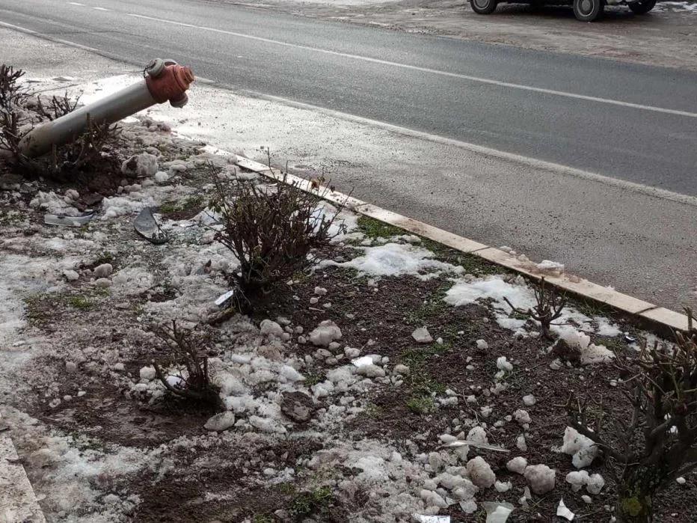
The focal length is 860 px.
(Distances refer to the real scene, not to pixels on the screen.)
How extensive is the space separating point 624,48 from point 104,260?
1125cm

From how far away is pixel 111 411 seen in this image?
3456mm

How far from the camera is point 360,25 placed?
677 inches

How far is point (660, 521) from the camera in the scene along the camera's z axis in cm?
281

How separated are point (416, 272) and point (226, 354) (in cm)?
129

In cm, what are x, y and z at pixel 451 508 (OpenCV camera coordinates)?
(35, 84, 292)

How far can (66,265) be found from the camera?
4.76m

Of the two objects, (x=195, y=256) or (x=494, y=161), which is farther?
(x=494, y=161)

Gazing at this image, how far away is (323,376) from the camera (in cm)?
374

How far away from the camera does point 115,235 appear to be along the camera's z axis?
208 inches

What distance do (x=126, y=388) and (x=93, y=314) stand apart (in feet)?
2.48

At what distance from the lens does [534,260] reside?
5.27 m

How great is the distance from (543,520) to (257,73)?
958cm

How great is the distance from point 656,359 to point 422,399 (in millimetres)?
1154

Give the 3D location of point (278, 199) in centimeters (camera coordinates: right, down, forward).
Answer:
(-38, -33, 463)

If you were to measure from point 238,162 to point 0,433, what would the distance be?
375cm

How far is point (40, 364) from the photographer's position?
149 inches

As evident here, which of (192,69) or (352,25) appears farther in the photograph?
(352,25)

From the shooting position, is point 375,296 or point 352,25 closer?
point 375,296

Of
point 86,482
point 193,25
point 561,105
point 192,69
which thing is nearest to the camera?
point 86,482

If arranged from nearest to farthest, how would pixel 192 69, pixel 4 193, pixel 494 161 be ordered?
pixel 4 193
pixel 494 161
pixel 192 69

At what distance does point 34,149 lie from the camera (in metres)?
6.02

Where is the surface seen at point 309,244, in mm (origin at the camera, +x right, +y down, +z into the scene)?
(-197, -87, 4325)
